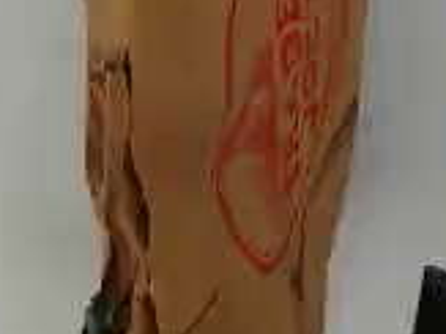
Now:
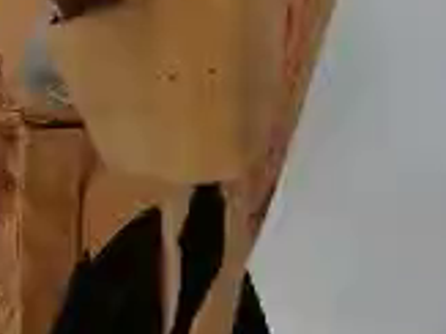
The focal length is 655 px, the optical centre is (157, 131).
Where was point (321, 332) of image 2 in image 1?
out of view
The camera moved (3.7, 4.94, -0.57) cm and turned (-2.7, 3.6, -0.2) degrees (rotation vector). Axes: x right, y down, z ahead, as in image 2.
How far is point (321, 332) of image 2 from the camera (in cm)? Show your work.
Same point in image 1: out of view, so can't triangulate
Depth by eye ~ 59.3 cm
